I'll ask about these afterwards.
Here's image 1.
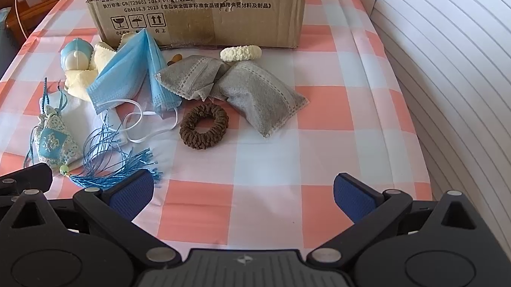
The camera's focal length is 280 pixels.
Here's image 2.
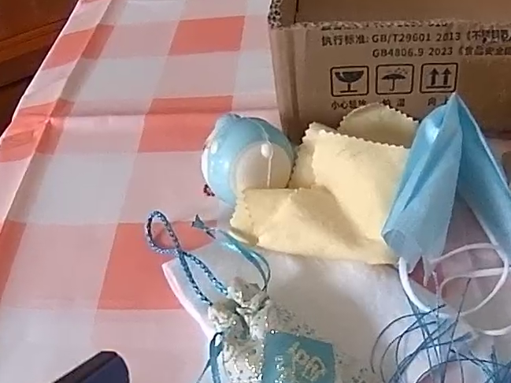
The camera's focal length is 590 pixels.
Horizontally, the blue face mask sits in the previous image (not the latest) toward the left.
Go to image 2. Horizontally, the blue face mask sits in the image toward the right.
